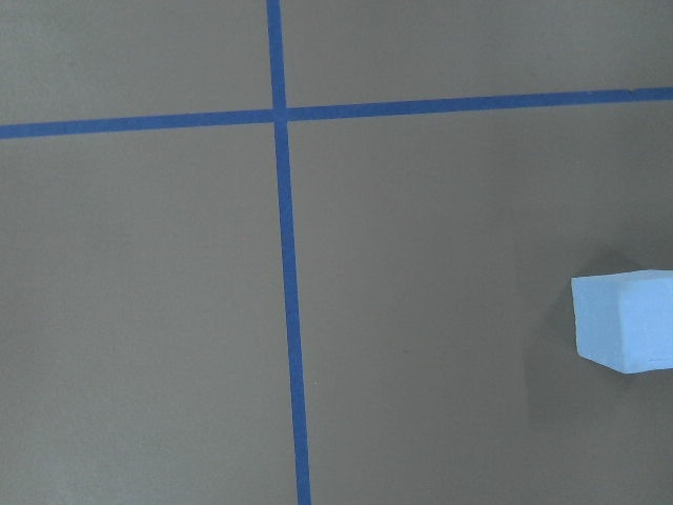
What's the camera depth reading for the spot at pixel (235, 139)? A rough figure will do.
36 cm
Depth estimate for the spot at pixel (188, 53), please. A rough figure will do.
36 cm
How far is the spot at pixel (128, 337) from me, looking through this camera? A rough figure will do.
37 cm
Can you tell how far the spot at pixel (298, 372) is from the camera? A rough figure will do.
37 cm
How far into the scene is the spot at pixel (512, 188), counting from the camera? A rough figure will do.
37 cm
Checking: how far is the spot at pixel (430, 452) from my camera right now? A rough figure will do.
37 cm
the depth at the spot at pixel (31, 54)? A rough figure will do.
36 cm
